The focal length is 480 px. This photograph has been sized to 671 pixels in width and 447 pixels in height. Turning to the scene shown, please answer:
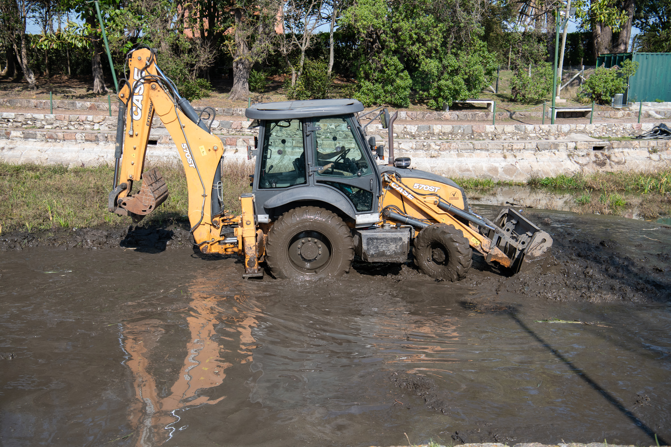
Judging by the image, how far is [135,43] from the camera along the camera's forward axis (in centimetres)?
2247

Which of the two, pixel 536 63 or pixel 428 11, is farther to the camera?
pixel 536 63

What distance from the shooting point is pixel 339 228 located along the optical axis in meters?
6.38

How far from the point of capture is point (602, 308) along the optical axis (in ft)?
19.5

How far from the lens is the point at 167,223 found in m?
9.01

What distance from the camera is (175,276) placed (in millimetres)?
6742

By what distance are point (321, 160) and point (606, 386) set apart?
4.07 m

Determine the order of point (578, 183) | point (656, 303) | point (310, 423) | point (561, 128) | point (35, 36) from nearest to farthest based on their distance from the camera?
point (310, 423) < point (656, 303) < point (578, 183) < point (561, 128) < point (35, 36)

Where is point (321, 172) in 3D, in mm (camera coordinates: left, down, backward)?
(188, -677, -6418)

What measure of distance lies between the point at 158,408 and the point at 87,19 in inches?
874

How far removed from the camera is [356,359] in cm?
464

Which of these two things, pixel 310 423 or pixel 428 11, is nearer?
pixel 310 423

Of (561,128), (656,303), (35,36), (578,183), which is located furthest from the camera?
(35,36)

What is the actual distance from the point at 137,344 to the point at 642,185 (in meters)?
13.7

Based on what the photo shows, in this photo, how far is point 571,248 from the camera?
779cm

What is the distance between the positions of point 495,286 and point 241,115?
15.0 metres

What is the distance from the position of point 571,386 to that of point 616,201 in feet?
30.1

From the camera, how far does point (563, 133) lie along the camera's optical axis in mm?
18156

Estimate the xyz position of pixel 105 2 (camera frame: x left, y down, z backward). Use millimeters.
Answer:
(9605, -9222, -20234)

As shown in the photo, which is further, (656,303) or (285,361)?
(656,303)

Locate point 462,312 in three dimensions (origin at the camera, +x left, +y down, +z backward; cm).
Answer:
(-152, 107, -581)

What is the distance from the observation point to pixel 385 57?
2080 cm

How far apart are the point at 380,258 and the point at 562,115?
18.7 m
